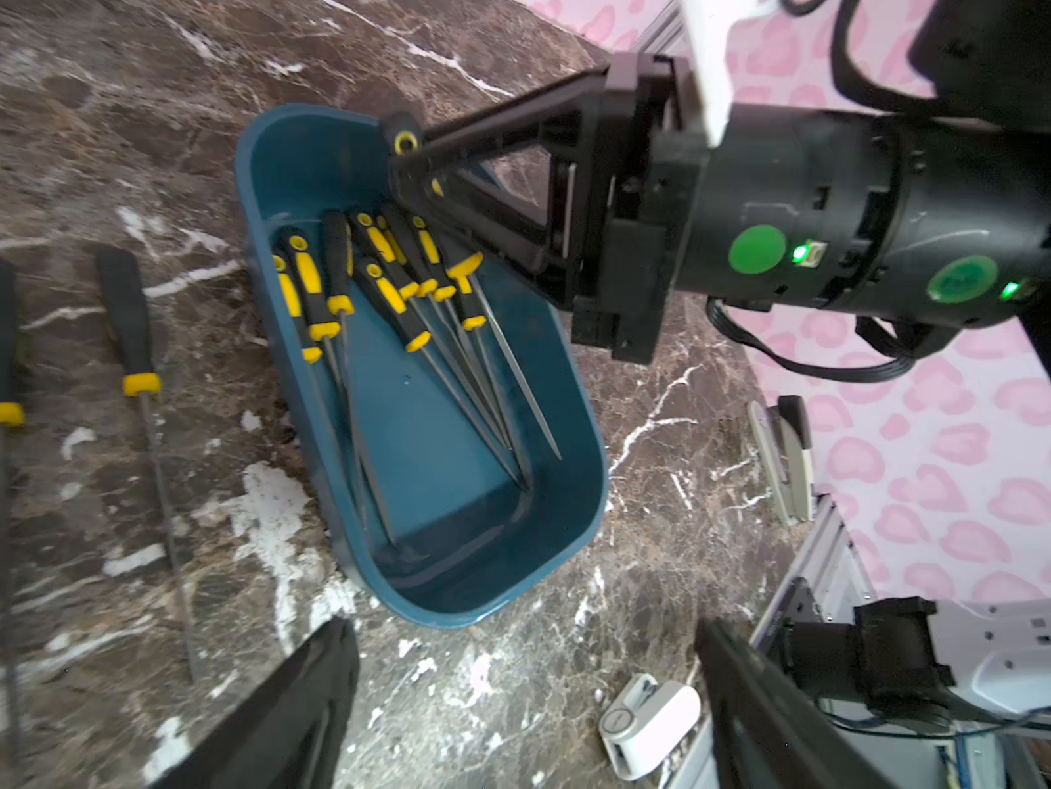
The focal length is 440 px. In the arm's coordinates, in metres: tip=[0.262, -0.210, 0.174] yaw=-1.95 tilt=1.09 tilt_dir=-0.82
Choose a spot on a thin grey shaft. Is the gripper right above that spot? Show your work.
Thin grey shaft: at (146, 406)
Going straight down, the gripper lands at: (303, 635)
Error right in the picture ≈ -0.085 m
Error up in the picture ≈ 0.083 m
Picture right, in the arm's axes = (cos(yaw), sin(yaw)) = (cos(-1.95), sin(-1.95)) = (-0.370, -0.929)
Picture up, in the arm's axes = (-sin(yaw), cos(yaw)) = (0.929, -0.370)
Move = error right · picture right + error up · picture up = -0.085 · (-0.370, -0.929) + 0.083 · (0.929, -0.370) = (0.109, 0.048) m
New position = tip + move = (0.262, -0.210) + (0.109, 0.048) = (0.371, -0.162) m
Distance to move = √(0.109² + 0.048²) = 0.119 m
Lined up (within 0.02 m)? 0.119 ≥ 0.02, so no
